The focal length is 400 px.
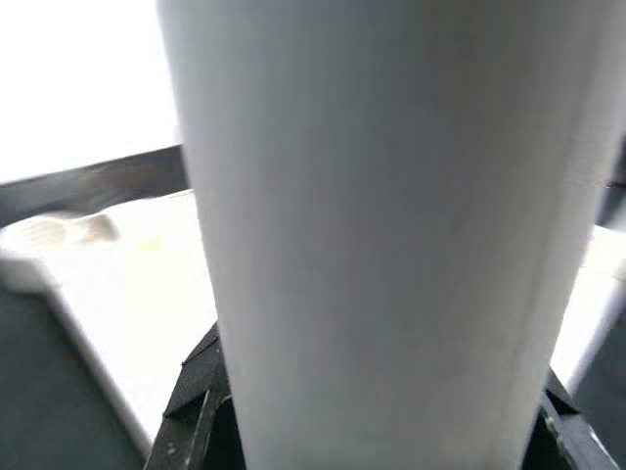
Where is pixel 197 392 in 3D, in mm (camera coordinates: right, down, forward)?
(-19, 27, 67)

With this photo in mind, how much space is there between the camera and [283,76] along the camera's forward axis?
38 mm

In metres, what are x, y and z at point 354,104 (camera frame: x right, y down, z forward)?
(0.004, -0.012, 0.037)

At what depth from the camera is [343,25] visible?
35 mm

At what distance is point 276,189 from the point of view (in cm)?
4.3

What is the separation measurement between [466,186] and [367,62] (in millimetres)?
15

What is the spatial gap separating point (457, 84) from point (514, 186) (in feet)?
0.039

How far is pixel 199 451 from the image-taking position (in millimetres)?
58

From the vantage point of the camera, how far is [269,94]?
3.9cm

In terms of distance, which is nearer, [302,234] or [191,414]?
[302,234]

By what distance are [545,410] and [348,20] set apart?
65 millimetres

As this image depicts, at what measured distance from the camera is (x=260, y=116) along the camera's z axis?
4.0 cm

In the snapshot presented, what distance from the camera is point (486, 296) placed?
0.146 ft

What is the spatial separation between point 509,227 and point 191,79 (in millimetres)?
38

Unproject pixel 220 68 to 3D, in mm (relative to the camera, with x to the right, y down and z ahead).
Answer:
(-9, -17, 41)

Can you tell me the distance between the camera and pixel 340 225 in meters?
0.042

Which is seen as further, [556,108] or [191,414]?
[191,414]

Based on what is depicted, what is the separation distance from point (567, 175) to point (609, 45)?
0.48 inches

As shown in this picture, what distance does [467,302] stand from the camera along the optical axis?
4.5 cm
